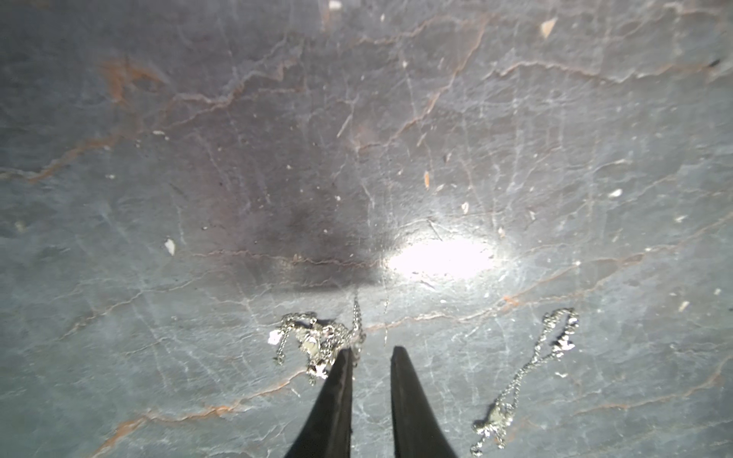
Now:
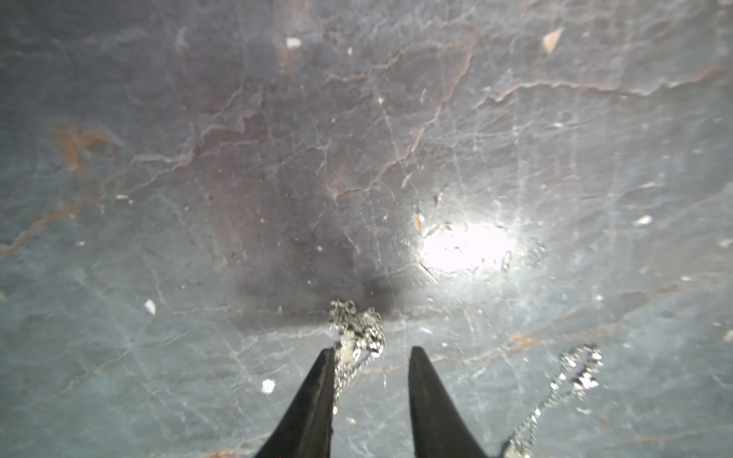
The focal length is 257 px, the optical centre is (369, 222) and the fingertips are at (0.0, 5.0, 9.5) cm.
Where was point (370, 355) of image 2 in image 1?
[375, 309]
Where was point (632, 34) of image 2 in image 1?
[610, 29]
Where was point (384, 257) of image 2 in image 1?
[395, 211]
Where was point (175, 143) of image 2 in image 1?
[217, 85]
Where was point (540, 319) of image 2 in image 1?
[527, 280]
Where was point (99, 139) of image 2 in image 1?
[145, 74]
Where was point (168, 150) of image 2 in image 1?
[210, 91]
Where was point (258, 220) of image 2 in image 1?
[284, 166]
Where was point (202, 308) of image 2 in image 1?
[220, 251]
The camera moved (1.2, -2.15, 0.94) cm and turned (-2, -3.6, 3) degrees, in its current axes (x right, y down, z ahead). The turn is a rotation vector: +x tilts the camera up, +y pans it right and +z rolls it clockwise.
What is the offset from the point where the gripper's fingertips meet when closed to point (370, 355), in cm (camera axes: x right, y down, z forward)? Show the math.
Match in image 1: (375, 309)
Lens distortion: small
Without the rotation = (375, 309) rotated by (2, 3.6, -3) degrees = (395, 299)
Shift in y = 299 - 355 = -56 px
Pixels from centre = 299 - 222 = 77 px
Depth = (focal length * move down - pixels from centre * move ahead) / shift = (257 * (-2.15) - 77 * 0.94) / (-56) = (-552.55 - 72.38) / (-56) = -624.93 / (-56) = 11.2 cm
Right of the camera ~ 0.0 cm
Down from the camera ~ 5.5 cm
Offset = (right, down, depth) - fingertips = (0.0, 5.5, 11.2) - (0.0, 5.0, 9.5) = (0.0, 0.5, 1.7) cm
Is that point where the fingertips would close? maybe
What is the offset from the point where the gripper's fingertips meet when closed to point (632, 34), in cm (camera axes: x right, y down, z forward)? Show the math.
Match in image 1: (610, 29)
Lens distortion: small
Without the rotation = (610, 29) rotated by (2, 3.6, -3) degrees = (638, -13)
Shift in y = -13 - 34 = -47 px
Pixels from centre = -13 - 222 = -235 px
Depth = (focal length * move down - pixels from centre * move ahead) / shift = (257 * (-2.15) - (-235) * 0.94) / (-47) = (-552.55 - (-220.9)) / (-47) = -331.65 / (-47) = 7.1 cm
Right of the camera ~ 7.3 cm
Down from the camera ~ -4.9 cm
Offset = (right, down, depth) - fingertips = (7.3, -4.9, 7.1) - (0.0, 5.0, 9.5) = (7.3, -9.9, -2.4) cm
Is that point where the fingertips would close? no
